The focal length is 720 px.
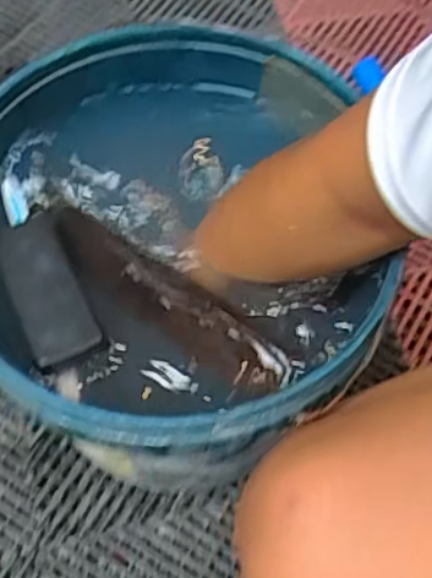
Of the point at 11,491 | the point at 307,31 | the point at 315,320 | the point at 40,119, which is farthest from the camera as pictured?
the point at 307,31

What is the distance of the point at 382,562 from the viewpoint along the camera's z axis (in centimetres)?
34.9

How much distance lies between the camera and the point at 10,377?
0.423 meters

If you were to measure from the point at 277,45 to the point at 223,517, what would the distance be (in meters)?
0.436

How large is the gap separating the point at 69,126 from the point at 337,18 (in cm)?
59.0

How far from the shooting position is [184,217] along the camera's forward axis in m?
0.546

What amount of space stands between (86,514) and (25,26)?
0.668 meters

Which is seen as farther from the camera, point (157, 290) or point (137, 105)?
point (137, 105)

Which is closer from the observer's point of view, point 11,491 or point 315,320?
point 315,320

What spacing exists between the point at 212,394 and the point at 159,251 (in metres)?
0.118

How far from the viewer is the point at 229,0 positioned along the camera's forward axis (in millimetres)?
1032

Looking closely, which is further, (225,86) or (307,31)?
(307,31)

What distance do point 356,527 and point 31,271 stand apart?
0.267m

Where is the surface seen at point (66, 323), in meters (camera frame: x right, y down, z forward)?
(-0.096, 0.022, 0.471)

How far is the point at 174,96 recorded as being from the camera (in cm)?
58.5

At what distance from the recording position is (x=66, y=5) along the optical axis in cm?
103.2

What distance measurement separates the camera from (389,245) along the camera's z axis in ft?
1.427

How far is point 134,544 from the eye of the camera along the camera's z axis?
69.1 cm

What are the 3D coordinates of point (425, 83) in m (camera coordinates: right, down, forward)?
(0.097, -0.095, 0.332)

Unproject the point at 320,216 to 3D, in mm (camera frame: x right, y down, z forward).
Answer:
(60, -42, 413)

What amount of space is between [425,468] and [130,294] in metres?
0.228

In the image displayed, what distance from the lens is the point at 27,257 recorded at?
1.634 feet

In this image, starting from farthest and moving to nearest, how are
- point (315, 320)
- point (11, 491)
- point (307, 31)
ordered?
point (307, 31) > point (11, 491) > point (315, 320)
